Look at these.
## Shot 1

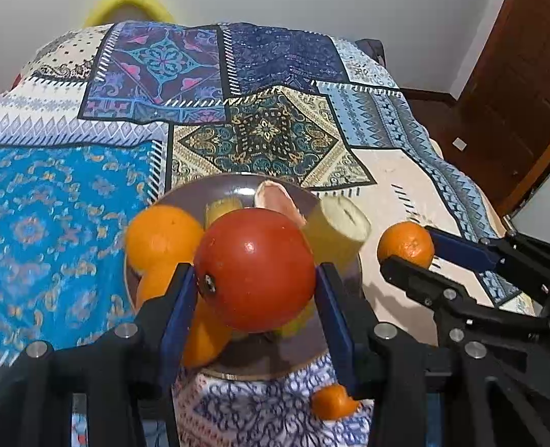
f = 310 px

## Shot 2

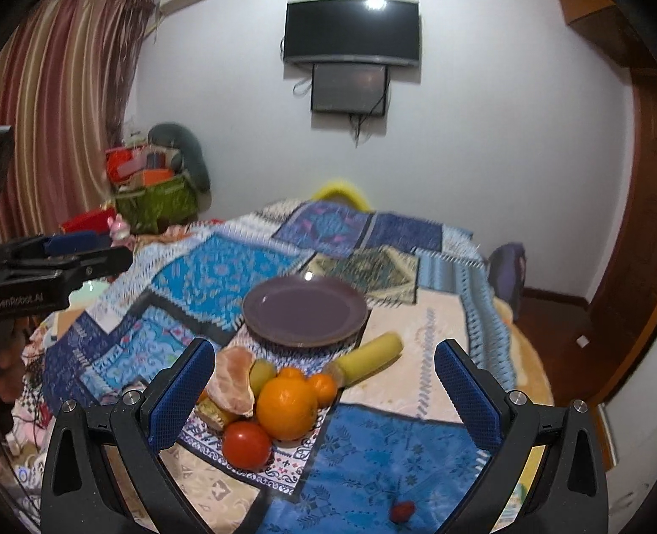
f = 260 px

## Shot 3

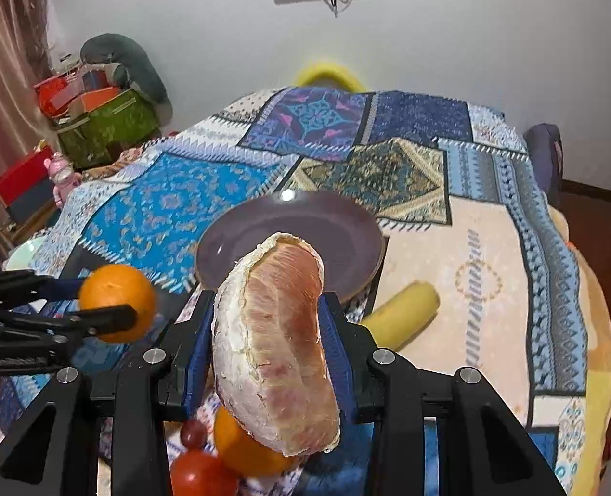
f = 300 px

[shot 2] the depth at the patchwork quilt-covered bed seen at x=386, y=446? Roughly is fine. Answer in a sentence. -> The patchwork quilt-covered bed seen at x=386, y=446 appears at a camera distance of 22cm.
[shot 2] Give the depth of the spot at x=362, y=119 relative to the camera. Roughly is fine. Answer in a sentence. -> The estimated depth of the spot at x=362, y=119 from the camera is 122cm.
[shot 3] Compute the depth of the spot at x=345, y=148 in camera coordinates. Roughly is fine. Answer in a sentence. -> The camera sees the spot at x=345, y=148 at a depth of 48cm.
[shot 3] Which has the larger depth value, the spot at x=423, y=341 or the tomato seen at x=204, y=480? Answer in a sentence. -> Comparing the spot at x=423, y=341 with the tomato seen at x=204, y=480, the object at greater depth is the spot at x=423, y=341.
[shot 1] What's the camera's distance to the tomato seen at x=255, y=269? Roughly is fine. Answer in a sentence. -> The distance between the camera and the tomato seen at x=255, y=269 comes out to 10cm.
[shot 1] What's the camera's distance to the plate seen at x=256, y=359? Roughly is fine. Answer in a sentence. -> The distance between the lens and the plate seen at x=256, y=359 is 20cm.
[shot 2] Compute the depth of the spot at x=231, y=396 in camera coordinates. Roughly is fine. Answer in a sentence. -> The z-distance from the camera to the spot at x=231, y=396 is 20cm.
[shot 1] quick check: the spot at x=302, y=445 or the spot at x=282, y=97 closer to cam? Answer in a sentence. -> Checking the spot at x=302, y=445 against the spot at x=282, y=97, the one with less depth is the spot at x=302, y=445.
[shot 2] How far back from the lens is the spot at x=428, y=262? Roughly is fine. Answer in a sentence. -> The camera sees the spot at x=428, y=262 at a depth of 57cm.
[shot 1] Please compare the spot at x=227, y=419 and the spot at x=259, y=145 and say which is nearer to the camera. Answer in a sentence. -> Looking at the spot at x=227, y=419 and the spot at x=259, y=145, the camera sits closer to the spot at x=227, y=419.
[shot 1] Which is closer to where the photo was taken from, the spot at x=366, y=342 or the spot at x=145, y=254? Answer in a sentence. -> Of the spot at x=366, y=342 and the spot at x=145, y=254, the one in front from the camera's view is the spot at x=366, y=342.
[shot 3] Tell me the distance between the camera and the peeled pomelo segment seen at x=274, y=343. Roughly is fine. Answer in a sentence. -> The distance between the lens and the peeled pomelo segment seen at x=274, y=343 is 10cm.
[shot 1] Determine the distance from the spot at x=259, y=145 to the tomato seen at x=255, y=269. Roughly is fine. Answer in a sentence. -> The Euclidean distance from the spot at x=259, y=145 to the tomato seen at x=255, y=269 measures 27cm.
